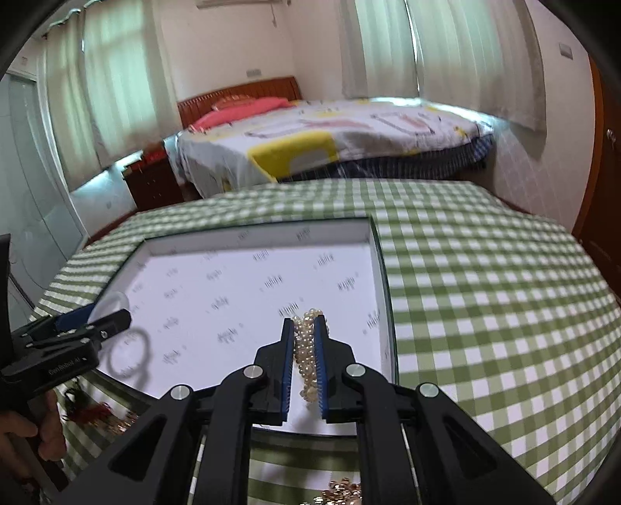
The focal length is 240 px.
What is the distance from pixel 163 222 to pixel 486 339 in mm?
544

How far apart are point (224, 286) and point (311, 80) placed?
2.729 m

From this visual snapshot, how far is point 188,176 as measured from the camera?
1.668 m

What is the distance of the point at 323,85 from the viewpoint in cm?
192.5

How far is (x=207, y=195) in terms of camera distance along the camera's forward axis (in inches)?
45.35

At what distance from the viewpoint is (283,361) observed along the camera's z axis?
0.083 metres

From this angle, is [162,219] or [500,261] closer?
[500,261]

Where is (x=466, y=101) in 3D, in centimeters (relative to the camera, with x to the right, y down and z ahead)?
(97.3, -97.5, 88.8)

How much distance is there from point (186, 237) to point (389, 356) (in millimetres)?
286

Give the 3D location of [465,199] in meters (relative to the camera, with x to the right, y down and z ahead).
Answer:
(0.304, -0.126, 0.353)

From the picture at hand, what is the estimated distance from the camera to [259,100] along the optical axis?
1808 mm

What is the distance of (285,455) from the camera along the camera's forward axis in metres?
0.120

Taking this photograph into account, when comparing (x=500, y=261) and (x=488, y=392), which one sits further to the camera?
(x=500, y=261)

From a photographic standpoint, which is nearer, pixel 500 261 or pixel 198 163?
pixel 500 261

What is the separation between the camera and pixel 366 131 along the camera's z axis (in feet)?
1.902

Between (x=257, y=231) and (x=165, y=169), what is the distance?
6.686 ft

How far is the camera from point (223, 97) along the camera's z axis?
1918 mm

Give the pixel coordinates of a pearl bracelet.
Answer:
[305, 350]
